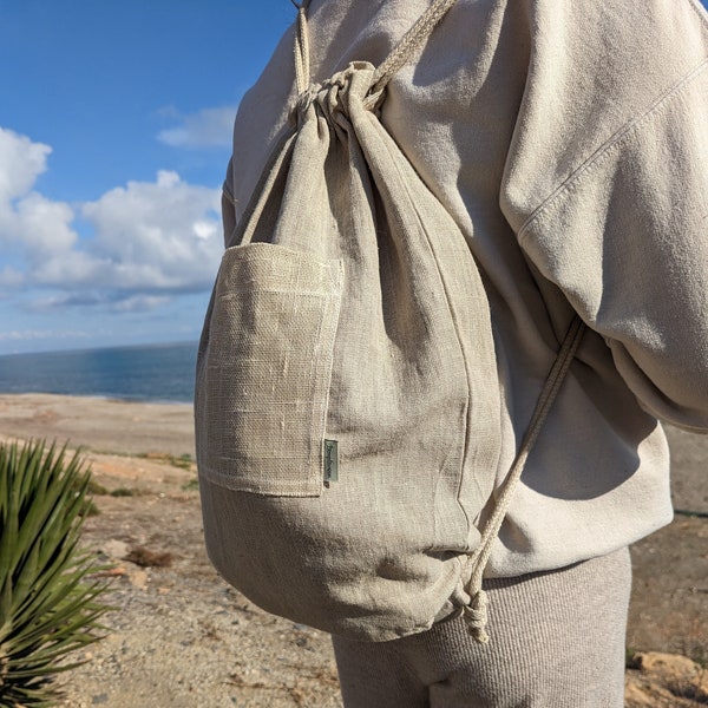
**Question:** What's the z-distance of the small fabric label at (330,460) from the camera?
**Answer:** approx. 79.1 cm

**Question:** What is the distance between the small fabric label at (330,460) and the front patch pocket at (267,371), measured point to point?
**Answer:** approx. 8.2 cm

